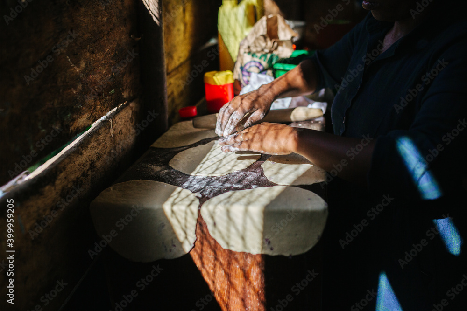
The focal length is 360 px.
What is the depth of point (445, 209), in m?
0.708
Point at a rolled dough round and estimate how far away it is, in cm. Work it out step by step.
Location: (266, 220)
Endpoints: (202, 218), (325, 220)
Span in the image = √((325 − 202)² + (220 − 218)²) = 123 px
Real span ≈ 25.0 cm
Distance from the camera = focal length × real span ÷ span in the image = 360 × 25.0 ÷ 123 = 73.2 cm
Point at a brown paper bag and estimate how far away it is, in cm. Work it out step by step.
Location: (263, 47)
Endpoints: (236, 79), (285, 20)
Span in the image = √((285 − 236)² + (79 − 20)²) = 77 px
Real span ≈ 29.5 cm
Distance from the camera = focal length × real span ÷ span in the image = 360 × 29.5 ÷ 77 = 137.9 cm
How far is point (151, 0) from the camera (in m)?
0.969
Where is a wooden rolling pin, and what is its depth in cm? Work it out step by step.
Location: (268, 118)
Endpoints: (193, 122), (321, 112)
Span in the image = √((321 − 193)² + (122 − 112)²) = 128 px
Real span ≈ 39.9 cm
Distance from the camera = focal length × real span ÷ span in the image = 360 × 39.9 ÷ 128 = 112.2 cm
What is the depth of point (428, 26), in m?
0.719
